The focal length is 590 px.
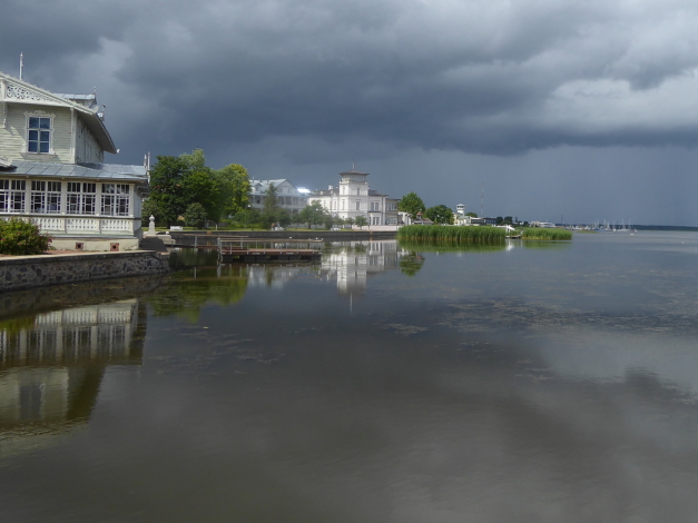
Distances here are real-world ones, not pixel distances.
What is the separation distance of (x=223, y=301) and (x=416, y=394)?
10.8m

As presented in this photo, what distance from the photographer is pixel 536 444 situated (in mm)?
7037

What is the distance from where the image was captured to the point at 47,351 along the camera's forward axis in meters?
11.1

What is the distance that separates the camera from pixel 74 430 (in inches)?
286

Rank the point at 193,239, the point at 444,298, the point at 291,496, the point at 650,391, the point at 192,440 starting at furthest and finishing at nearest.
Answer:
the point at 193,239, the point at 444,298, the point at 650,391, the point at 192,440, the point at 291,496

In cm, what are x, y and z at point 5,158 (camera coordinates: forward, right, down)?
(2606, -1502, -449)

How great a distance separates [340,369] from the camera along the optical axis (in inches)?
406

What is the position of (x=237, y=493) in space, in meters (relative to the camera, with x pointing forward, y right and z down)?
(5.81, -1.09, 2.27)

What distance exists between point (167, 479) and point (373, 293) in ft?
50.4

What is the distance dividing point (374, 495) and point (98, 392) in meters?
4.90

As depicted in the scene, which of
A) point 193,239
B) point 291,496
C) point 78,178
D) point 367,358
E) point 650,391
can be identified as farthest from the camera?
point 193,239

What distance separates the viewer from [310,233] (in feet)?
230

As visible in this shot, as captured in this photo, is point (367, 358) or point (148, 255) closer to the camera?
point (367, 358)

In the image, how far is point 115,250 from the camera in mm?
24867

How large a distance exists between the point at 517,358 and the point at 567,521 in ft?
20.0

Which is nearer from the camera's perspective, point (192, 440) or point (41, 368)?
point (192, 440)

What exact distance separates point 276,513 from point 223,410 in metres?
2.81

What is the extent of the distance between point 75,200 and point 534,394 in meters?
22.4

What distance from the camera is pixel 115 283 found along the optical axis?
71.5 feet

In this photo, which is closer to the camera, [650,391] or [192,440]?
[192,440]

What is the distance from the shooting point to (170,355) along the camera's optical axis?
1108 centimetres

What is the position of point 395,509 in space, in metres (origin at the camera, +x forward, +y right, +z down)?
(5.57, 0.44, 2.33)

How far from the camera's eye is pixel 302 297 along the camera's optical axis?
19757 mm
